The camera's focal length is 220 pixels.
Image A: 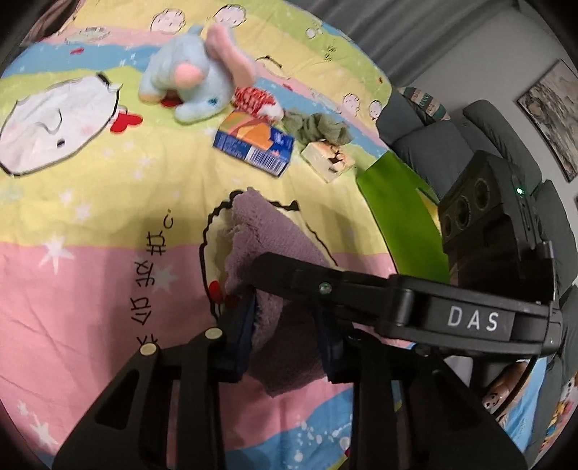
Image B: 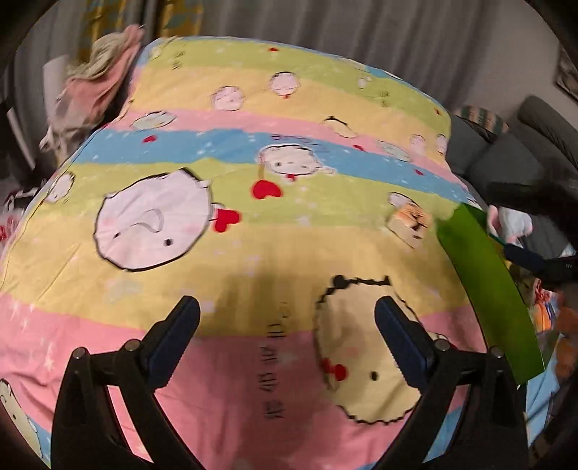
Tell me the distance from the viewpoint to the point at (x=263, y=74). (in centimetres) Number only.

42.9

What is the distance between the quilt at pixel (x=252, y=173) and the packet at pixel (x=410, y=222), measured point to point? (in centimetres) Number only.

22.5

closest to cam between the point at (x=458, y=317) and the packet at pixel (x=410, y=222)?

point at (x=458, y=317)

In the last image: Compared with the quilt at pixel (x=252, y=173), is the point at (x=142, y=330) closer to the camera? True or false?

true

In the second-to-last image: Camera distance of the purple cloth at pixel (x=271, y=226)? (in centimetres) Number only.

13.4

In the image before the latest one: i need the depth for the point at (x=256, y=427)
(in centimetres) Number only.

8.7

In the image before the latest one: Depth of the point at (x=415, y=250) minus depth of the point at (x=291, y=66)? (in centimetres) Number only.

-21.4

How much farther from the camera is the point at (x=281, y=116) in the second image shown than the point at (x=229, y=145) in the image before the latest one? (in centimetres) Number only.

28.8

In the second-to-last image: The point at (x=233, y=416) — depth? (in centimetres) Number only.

8.6

